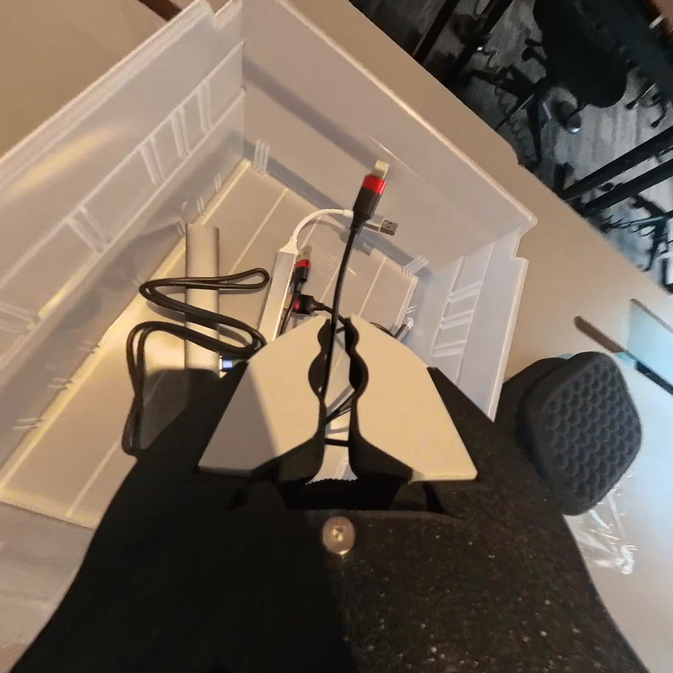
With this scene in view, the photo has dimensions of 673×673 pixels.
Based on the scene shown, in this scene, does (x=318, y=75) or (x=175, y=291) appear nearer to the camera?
(x=318, y=75)

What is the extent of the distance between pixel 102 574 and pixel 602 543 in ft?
1.40

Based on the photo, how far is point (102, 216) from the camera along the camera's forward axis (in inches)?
5.00

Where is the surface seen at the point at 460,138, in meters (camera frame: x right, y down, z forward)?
(0.147, -0.236, 0.336)

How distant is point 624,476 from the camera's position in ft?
1.13

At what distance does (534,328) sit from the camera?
0.33m

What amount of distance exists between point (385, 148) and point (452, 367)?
147mm

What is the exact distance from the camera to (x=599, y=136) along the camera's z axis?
85.60 inches

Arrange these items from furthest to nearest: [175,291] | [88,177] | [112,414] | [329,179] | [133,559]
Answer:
[329,179]
[175,291]
[112,414]
[88,177]
[133,559]

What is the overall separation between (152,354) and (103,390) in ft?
0.10

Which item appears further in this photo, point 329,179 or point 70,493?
point 329,179

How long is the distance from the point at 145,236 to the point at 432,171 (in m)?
0.18

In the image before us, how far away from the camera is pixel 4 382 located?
0.12m

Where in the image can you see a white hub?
[286,280]

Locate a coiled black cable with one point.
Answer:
(189, 316)

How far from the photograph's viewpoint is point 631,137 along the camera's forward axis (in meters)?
2.39

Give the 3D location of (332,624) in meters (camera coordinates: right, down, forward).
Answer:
(-0.001, 0.041, 0.040)

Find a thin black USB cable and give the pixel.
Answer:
[340,277]

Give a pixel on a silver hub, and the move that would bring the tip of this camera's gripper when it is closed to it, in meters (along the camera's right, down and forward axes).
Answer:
(202, 262), offset (-0.092, -0.042, 0.048)

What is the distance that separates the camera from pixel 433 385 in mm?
89

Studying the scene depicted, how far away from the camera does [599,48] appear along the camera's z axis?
1.27 metres

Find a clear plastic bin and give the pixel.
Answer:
[396,109]

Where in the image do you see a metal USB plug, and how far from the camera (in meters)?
(384,227), 0.221 meters
